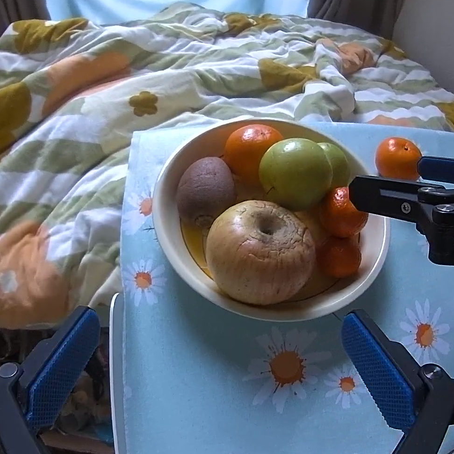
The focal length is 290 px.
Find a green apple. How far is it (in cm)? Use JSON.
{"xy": [295, 172], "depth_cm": 18.7}
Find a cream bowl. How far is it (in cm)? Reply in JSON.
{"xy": [342, 292], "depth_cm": 19.3}
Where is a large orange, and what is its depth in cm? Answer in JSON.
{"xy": [339, 216], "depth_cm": 19.0}
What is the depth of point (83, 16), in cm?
100.8
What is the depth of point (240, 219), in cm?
17.8
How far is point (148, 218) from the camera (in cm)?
25.6
